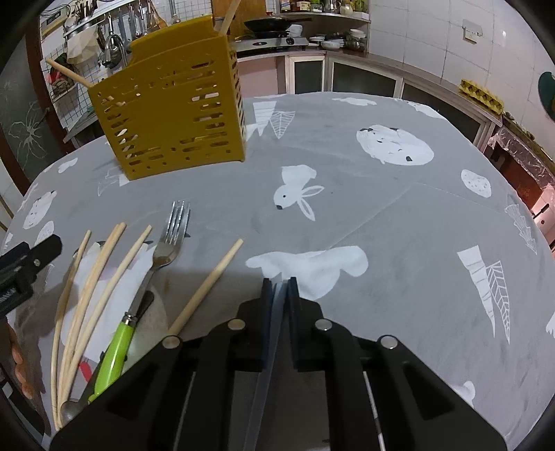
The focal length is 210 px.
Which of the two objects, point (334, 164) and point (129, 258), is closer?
point (129, 258)

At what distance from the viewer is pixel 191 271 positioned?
0.137 m

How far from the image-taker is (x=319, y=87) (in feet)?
3.965

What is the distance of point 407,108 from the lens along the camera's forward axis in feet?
1.020

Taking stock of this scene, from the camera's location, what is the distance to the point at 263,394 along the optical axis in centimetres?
9.0

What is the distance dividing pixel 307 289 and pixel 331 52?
145.2 cm

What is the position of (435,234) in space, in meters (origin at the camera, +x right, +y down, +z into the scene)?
(0.132, 0.006, 0.144)

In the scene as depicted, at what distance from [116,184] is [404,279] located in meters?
0.314

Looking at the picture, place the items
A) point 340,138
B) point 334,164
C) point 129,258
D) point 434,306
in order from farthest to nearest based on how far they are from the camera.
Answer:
point 340,138
point 334,164
point 129,258
point 434,306

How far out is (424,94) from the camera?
0.731 m

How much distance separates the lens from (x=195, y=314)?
119 millimetres

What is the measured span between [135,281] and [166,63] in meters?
0.181

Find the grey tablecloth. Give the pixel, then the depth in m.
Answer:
(399,215), 0.158 m

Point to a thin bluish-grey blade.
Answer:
[275,331]

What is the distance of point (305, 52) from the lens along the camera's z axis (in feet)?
3.124

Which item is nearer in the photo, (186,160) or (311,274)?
(311,274)

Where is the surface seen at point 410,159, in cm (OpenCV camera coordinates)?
(15.4, -7.9, 20.6)

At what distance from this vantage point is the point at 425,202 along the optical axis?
16.6 cm

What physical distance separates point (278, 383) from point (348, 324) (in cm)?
5.3
